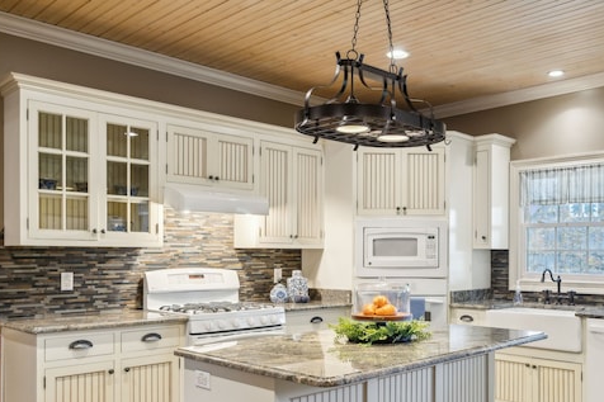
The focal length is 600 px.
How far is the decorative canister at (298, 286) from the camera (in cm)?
511.7
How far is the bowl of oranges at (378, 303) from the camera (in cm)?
298.2
